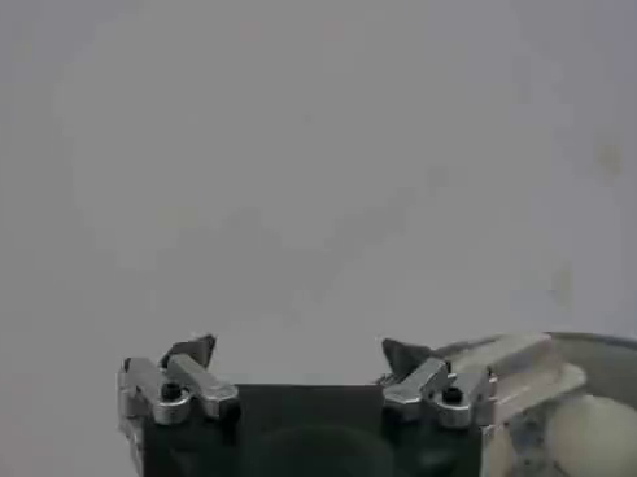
At what distance from the camera does pixel (418, 165) appear?
A: 603 millimetres B: 313 millimetres
A: 603 millimetres
At what distance from the camera does pixel (553, 221) appear?
A: 72 millimetres B: 325 millimetres C: 690 millimetres D: 153 millimetres
C: 690 millimetres
At what distance from the camera does pixel (500, 35) appear?
A: 147 millimetres B: 239 millimetres C: 388 millimetres D: 630 millimetres
D: 630 millimetres
